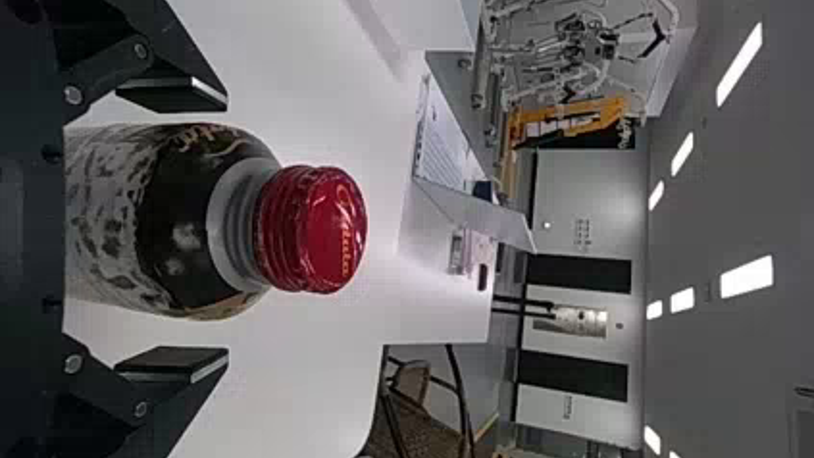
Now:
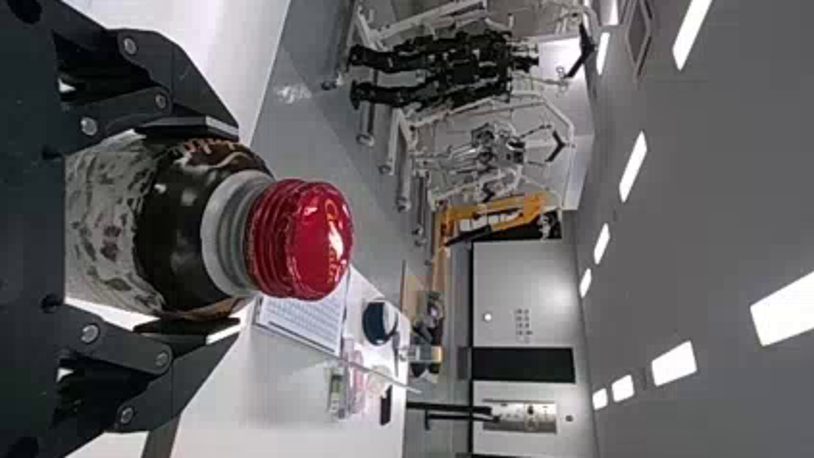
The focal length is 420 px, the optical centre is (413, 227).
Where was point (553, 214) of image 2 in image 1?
[633, 119]
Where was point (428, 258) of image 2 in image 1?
[496, 160]
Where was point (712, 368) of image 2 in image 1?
[791, 284]
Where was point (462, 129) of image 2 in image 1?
[547, 20]
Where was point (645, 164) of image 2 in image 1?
[755, 62]
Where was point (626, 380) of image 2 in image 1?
[687, 292]
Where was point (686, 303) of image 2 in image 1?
[773, 217]
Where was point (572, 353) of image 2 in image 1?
[631, 265]
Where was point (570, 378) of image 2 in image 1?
[625, 289]
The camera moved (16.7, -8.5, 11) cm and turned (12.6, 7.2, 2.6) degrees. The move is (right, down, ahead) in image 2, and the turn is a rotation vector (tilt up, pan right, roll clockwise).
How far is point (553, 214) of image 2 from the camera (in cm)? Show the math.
In image 1: (633, 119)
Lens distortion: small
Without the rotation = (633, 119) rotated by (-12.6, -7.2, -2.6) degrees = (561, 209)
Parallax in x = 561 - 553 = 8 px, too small to triangulate
Depth ≈ 616.9 cm
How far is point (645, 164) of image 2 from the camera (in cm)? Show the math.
In image 1: (755, 62)
Lens distortion: small
Without the rotation = (755, 62) rotated by (-12.6, -7.2, -2.6) degrees = (654, 159)
Parallax in x = 654 - 645 = 9 px, too small to triangulate
Depth ≈ 454.1 cm
